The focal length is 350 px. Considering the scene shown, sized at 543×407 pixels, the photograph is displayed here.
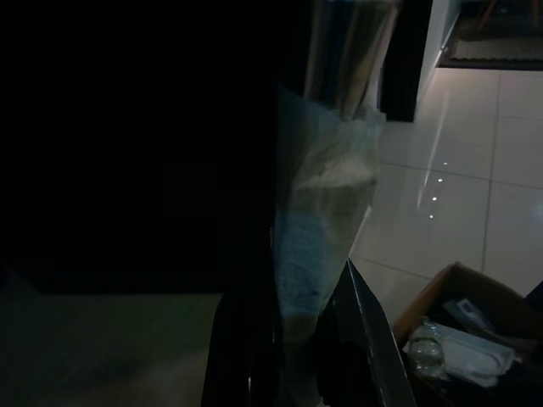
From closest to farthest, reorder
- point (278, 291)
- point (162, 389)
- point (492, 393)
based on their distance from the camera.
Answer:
point (278, 291), point (492, 393), point (162, 389)

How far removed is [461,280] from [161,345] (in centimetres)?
72.5

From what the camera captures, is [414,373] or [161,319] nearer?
[414,373]

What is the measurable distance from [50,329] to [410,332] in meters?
0.884

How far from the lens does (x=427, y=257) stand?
3.108ft

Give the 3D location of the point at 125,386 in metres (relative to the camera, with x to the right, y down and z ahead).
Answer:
(-0.344, 0.429, 0.805)

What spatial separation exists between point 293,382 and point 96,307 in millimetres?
1012

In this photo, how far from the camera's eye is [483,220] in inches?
40.59

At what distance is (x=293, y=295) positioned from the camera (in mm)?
66

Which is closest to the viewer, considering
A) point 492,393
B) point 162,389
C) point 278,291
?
point 278,291

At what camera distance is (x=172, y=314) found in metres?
0.886

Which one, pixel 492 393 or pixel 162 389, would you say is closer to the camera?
pixel 492 393

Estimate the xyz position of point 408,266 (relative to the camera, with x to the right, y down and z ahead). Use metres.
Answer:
(0.362, 0.173, 0.929)

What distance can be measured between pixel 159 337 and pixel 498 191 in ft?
3.637

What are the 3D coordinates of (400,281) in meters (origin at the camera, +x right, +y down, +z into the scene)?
(0.328, 0.204, 0.892)

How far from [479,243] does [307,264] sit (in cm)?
107.4

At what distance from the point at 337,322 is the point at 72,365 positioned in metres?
0.994

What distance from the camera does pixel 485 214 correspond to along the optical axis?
1.052m

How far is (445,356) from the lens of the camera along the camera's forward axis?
627 millimetres

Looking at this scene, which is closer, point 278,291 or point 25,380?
point 278,291

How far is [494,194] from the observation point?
1.112 metres

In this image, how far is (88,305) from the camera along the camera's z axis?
3.082ft

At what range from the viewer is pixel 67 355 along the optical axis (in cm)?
85.2
